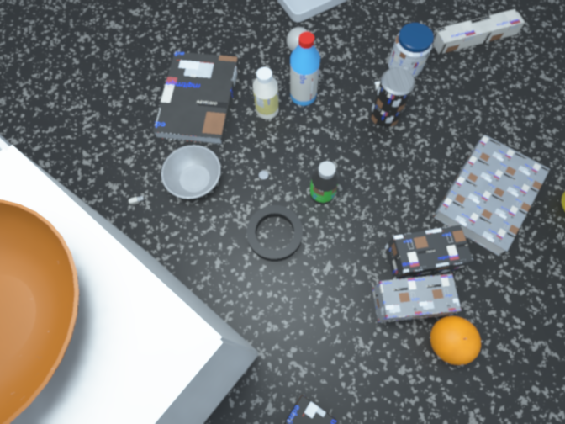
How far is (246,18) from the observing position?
1.01 m

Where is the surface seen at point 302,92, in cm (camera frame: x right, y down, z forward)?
(4.2, -25.9, 87.0)

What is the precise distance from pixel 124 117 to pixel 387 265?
659mm

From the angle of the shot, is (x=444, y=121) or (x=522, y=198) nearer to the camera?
(x=522, y=198)

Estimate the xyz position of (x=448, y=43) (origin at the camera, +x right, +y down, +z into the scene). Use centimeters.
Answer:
(38.4, -39.0, 93.1)

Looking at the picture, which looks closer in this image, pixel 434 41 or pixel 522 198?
pixel 522 198

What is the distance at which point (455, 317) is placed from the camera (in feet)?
2.27

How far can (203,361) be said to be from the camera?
0.32m

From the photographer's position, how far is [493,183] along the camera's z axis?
0.80m

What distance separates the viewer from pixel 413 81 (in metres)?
0.79

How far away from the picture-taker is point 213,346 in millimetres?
327

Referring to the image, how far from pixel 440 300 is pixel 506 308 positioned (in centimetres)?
16.5

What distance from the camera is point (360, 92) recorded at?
92.5cm

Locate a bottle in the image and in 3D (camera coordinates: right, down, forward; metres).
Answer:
[324, 183], at (0.077, -0.052, 0.747)

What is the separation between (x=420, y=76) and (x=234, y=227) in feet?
1.84

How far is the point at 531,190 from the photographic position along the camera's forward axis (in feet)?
2.62

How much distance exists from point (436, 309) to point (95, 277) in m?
0.55

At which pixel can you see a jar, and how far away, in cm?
(411, 48), 85.0 cm
